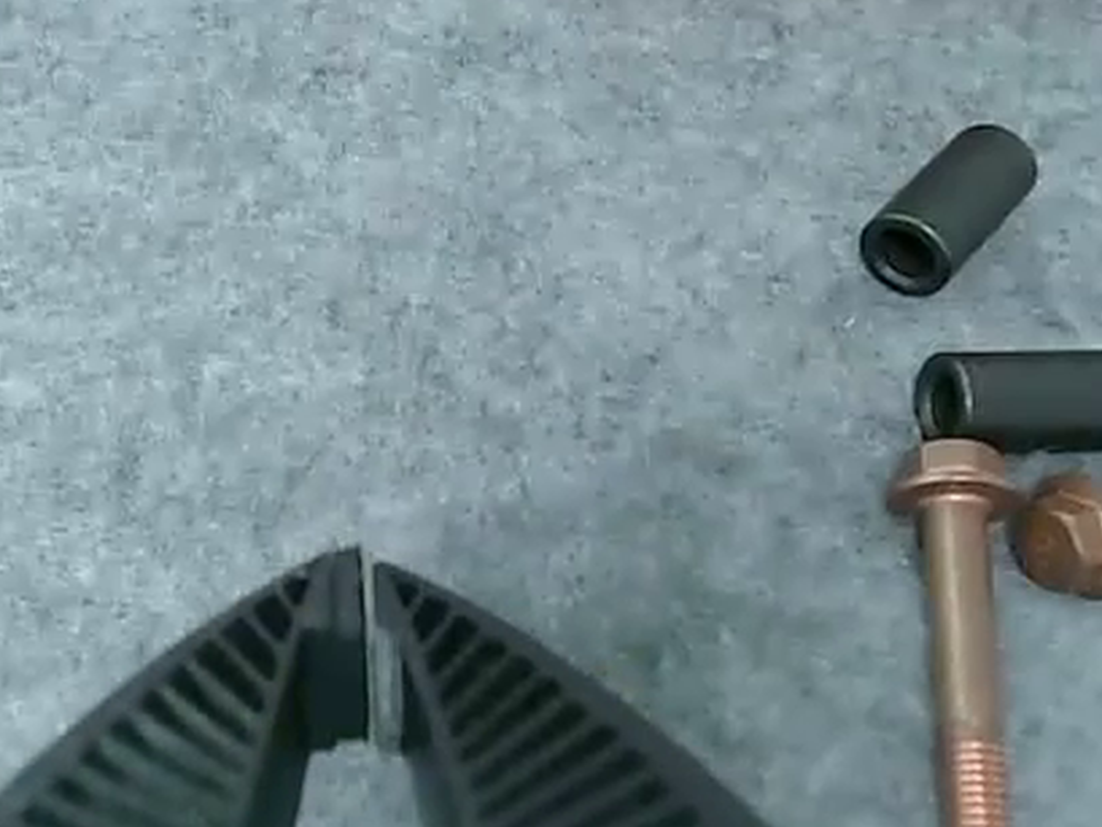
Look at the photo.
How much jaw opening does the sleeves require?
Probably around 18 mm.

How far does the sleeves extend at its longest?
That's around 38 mm.

